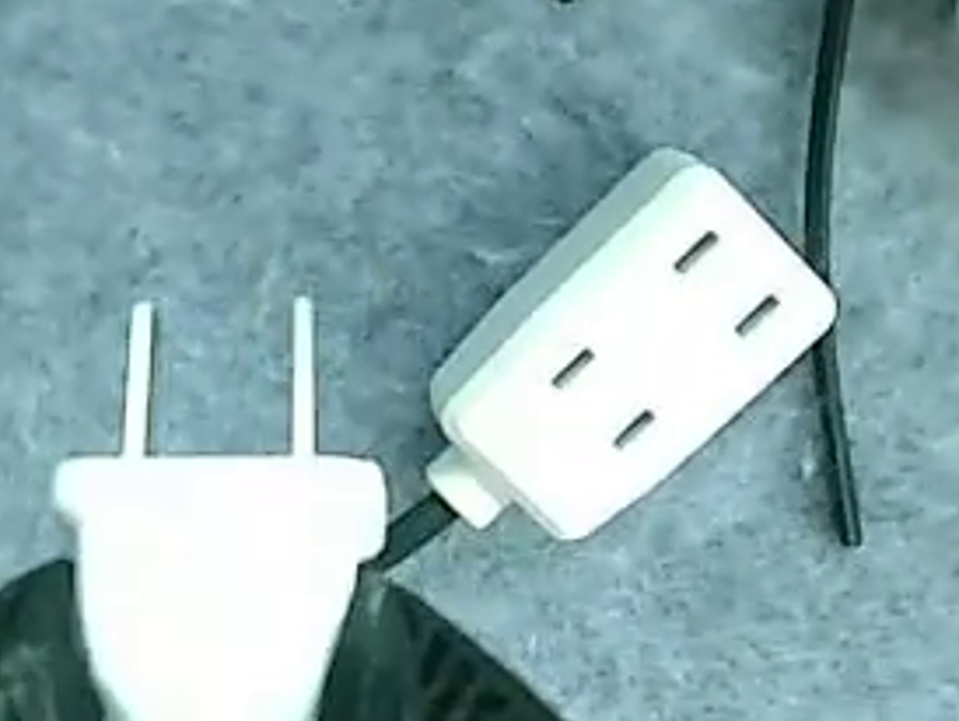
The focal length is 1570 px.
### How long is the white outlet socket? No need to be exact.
Roughly 2 inches

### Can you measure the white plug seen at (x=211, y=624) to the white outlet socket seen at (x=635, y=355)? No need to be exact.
Roughly 4 inches

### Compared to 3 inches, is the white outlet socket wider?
Nope

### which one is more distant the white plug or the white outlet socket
The white outlet socket

